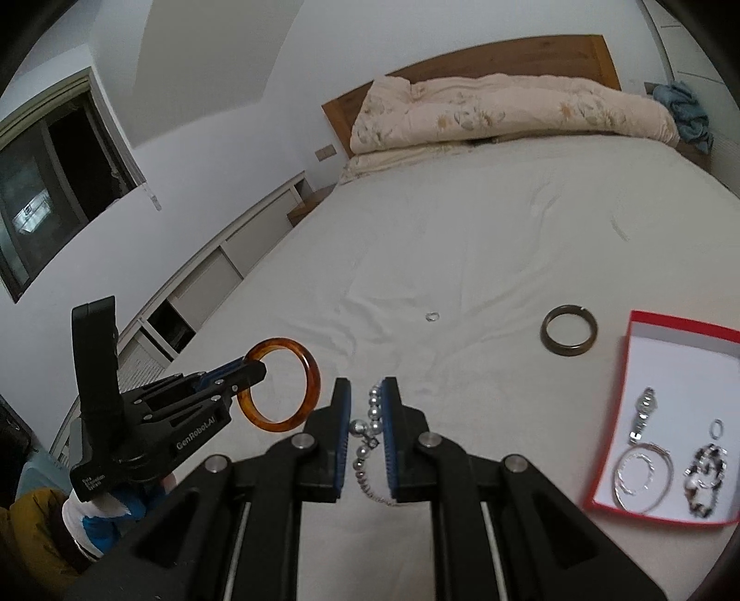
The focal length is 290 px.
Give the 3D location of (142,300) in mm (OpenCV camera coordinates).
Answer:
(-1072, -56, 1056)

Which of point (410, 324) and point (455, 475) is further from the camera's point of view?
point (410, 324)

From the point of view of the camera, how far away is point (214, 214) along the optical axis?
1.381 metres

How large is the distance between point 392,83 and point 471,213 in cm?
120.3

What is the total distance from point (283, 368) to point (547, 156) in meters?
0.981

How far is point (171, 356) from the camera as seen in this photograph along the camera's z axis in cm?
118.9

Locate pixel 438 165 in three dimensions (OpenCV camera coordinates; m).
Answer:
(0.287, -0.581, 1.001)

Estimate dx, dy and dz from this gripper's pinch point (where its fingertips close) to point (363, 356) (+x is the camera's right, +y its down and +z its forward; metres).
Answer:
(-0.005, 0.027, 0.269)

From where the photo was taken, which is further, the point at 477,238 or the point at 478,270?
the point at 477,238

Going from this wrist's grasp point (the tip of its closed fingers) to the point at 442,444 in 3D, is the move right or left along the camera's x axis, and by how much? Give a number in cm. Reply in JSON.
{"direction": "right", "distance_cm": 2.1}

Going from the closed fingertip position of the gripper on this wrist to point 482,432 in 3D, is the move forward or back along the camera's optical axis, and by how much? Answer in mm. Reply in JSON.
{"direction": "forward", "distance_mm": 114}

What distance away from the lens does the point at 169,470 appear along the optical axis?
106 mm

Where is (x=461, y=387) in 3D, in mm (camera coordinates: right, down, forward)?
(105, 83, 294)

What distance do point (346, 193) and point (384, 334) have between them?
3.442 feet

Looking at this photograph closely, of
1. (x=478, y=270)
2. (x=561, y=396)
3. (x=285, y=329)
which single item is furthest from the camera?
(x=285, y=329)

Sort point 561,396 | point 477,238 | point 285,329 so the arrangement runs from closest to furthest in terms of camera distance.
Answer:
1. point 561,396
2. point 477,238
3. point 285,329

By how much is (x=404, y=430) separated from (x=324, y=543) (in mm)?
237

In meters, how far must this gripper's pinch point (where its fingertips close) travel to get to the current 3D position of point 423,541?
0.179

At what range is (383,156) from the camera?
49.79 inches

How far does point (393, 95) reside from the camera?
3.912 feet

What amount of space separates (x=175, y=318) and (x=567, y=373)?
165.2 centimetres

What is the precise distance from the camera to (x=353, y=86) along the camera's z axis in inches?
53.20

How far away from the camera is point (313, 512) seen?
9.64 inches

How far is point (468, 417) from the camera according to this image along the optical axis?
0.262 metres

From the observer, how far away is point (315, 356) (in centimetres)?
44.5

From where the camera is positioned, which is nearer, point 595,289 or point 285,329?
point 595,289

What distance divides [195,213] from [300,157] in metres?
0.985
